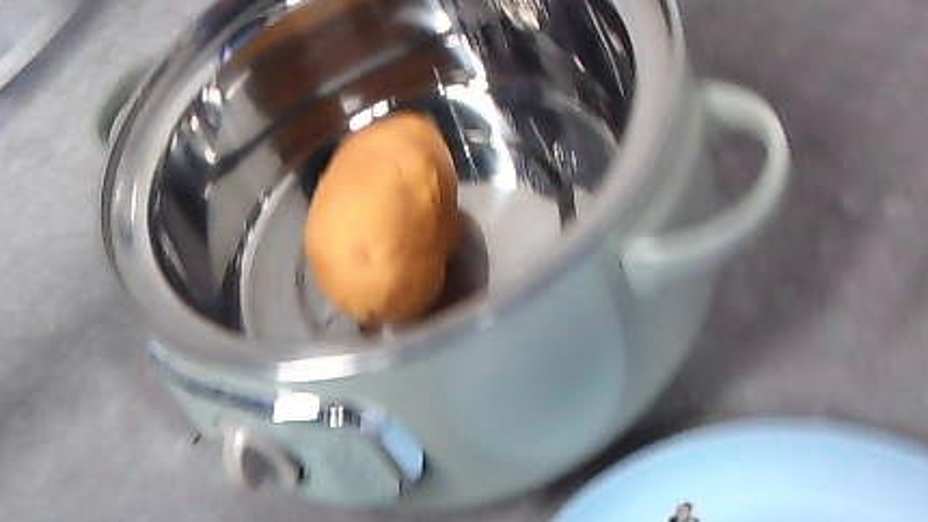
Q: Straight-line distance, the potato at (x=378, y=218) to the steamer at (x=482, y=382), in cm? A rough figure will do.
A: The distance is about 10 cm.
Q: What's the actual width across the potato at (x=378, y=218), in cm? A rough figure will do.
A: Best guess: 7 cm.
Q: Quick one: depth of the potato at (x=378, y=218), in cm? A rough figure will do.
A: Estimated at 39 cm.
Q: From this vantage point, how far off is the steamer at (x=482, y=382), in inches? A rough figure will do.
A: Estimated at 13 in.
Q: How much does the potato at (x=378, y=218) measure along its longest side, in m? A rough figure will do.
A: Around 0.09 m, longest side.
